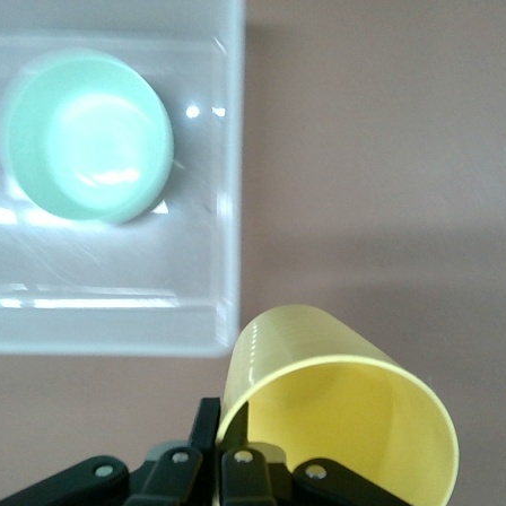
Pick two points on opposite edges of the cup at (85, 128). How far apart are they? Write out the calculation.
Real size ≈ 12.5 cm
Edge pixels: (79, 220), (91, 51)
Apparent size = √((91 - 79)² + (220 - 51)²) = 169 px
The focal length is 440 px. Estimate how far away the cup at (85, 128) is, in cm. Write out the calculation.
Distance = focal length × real size / apparent size = 440 × 12.5 / 169 = 32.5 cm
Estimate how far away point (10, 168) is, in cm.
32.1
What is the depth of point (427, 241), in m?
0.369
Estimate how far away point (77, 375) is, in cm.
37.2
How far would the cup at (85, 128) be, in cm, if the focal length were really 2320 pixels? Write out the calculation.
Distance = focal length × real size / apparent size = 2320 × 12.5 / 169 = 171.6 cm
